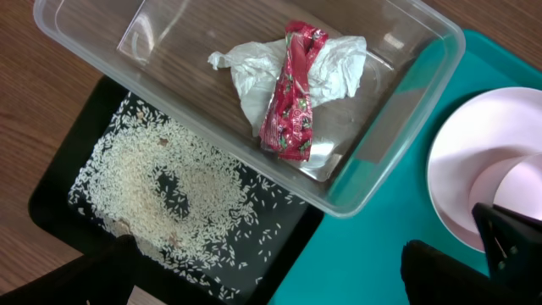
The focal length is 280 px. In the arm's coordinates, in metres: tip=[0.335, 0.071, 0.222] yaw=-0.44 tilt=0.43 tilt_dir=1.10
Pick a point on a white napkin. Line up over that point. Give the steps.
White napkin: pixel (255, 59)
Going straight down, the gripper lands at: (268, 177)
Gap right in the picture: about -0.013 m
Gap up in the picture: about 0.119 m
Picture right, in the arm's axes = (cos(yaw), sin(yaw)) = (cos(-0.44), sin(-0.44)) = (0.905, -0.426)
Picture up, in the arm's axes = (-sin(yaw), cos(yaw)) = (0.426, 0.905)
Move = gap right * picture right + gap up * picture up = -0.013 * (0.905, -0.426) + 0.119 * (0.426, 0.905) = (0.039, 0.113) m
New position = tip + move = (0.335, 0.071) + (0.039, 0.113) = (0.374, 0.184) m
Length of the move = sqrt(0.039^2 + 0.113^2) = 0.120 m
Lined up before the move (within 0.02 m)? 0.120 >= 0.02, so no
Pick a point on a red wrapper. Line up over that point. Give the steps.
Red wrapper: pixel (286, 127)
Going straight down, the gripper lands at: (268, 177)
Gap right in the picture: about 0.017 m
Gap up in the picture: about 0.055 m
Picture right, in the arm's axes = (cos(yaw), sin(yaw)) = (cos(-0.44), sin(-0.44)) = (0.905, -0.426)
Picture up, in the arm's axes = (-sin(yaw), cos(yaw)) = (0.426, 0.905)
Move = gap right * picture right + gap up * picture up = 0.017 * (0.905, -0.426) + 0.055 * (0.426, 0.905) = (0.039, 0.043) m
New position = tip + move = (0.335, 0.071) + (0.039, 0.043) = (0.374, 0.114) m
Length of the move = sqrt(0.039^2 + 0.043^2) = 0.058 m
Lined up before the move (within 0.02 m)? 0.058 >= 0.02, so no
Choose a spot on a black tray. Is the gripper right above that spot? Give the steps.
Black tray: pixel (53, 216)
Going straight down, the gripper lands at: (268, 177)
Gap right in the picture: about -0.239 m
Gap up in the picture: about -0.043 m
Picture right, in the arm's axes = (cos(yaw), sin(yaw)) = (cos(-0.44), sin(-0.44)) = (0.905, -0.426)
Picture up, in the arm's axes = (-sin(yaw), cos(yaw)) = (0.426, 0.905)
Move = gap right * picture right + gap up * picture up = -0.239 * (0.905, -0.426) + (-0.043) * (0.426, 0.905) = (-0.235, 0.063) m
New position = tip + move = (0.335, 0.071) + (-0.235, 0.063) = (0.100, 0.134) m
Length of the move = sqrt((-0.235)^2 + 0.063^2) = 0.243 m
Lined up (within 0.02 m)? 0.243 >= 0.02, so no
